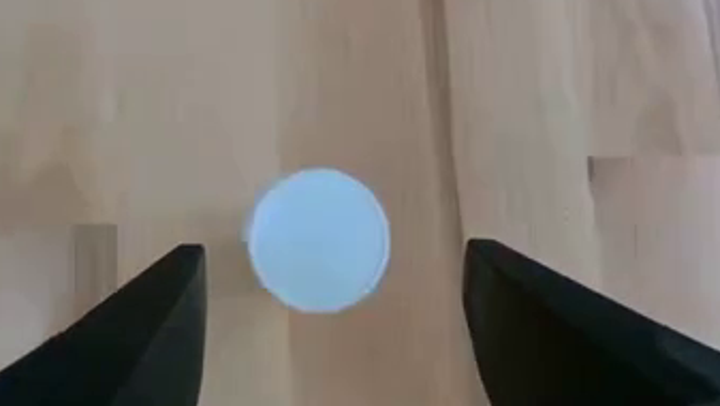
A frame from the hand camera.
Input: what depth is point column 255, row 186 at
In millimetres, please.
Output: Roughly 189 mm.
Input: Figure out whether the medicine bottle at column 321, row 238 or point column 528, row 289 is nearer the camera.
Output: That would be point column 528, row 289.
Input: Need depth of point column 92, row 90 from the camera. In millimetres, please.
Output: Approximately 184 mm.
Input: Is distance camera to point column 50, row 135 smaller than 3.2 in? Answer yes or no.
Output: no
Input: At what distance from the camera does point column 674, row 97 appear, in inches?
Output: 8.4 in or so.
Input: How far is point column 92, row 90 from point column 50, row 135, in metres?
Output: Close to 0.017 m.
